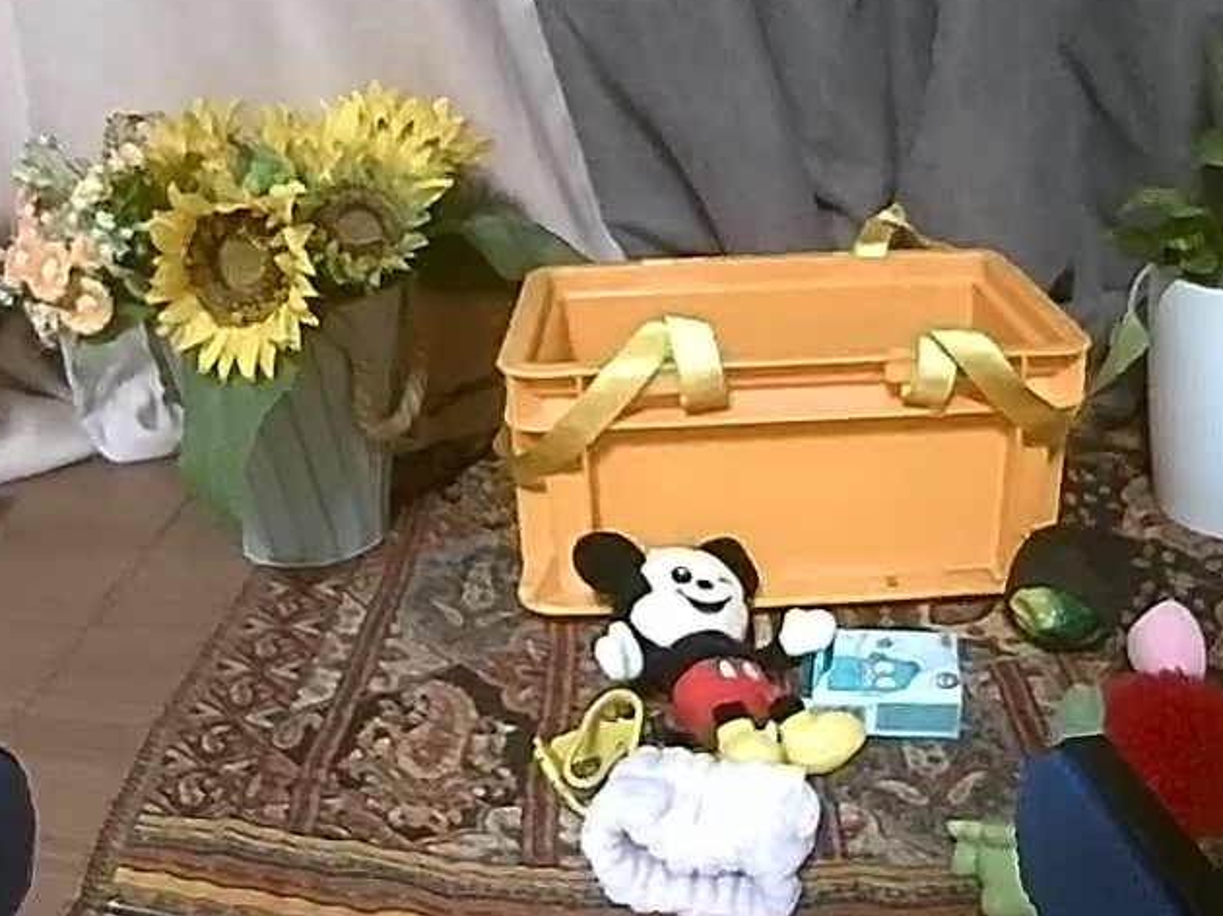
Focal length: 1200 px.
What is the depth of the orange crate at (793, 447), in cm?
60.3
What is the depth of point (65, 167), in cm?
60.7
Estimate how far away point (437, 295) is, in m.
0.81
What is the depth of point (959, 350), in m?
0.53
